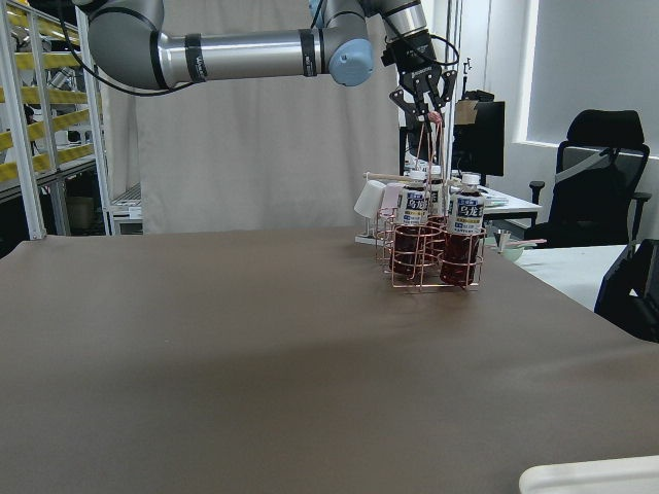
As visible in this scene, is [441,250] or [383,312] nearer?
[383,312]

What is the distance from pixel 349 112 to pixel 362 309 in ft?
4.173

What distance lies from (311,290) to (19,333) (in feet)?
1.634

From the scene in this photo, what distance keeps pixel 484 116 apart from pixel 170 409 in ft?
6.415

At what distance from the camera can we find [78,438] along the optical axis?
0.519 meters

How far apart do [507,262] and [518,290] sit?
0.588 ft

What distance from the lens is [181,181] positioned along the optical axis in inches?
75.27

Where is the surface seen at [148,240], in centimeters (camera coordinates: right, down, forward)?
(-49.9, -1.4, 130.7)

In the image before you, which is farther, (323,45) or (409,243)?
(409,243)

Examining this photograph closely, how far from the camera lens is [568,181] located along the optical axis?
3093mm

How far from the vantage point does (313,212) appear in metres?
2.034

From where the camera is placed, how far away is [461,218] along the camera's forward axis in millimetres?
925

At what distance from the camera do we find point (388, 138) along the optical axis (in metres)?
1.993

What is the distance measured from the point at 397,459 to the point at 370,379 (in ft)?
0.496

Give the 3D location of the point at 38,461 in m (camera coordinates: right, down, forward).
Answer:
(-0.300, 0.222, 0.487)

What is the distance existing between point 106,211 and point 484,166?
167.6cm

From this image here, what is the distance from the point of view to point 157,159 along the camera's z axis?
6.150ft

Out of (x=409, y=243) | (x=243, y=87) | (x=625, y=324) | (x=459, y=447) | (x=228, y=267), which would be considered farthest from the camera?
(x=243, y=87)

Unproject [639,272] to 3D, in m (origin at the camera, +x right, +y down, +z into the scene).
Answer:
(0.576, 0.050, 0.885)

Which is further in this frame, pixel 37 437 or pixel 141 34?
pixel 141 34

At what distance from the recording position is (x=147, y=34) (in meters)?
0.716

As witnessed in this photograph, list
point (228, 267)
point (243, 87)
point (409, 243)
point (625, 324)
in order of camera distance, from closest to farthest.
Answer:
point (625, 324) → point (409, 243) → point (228, 267) → point (243, 87)

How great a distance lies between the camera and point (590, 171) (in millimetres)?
3022
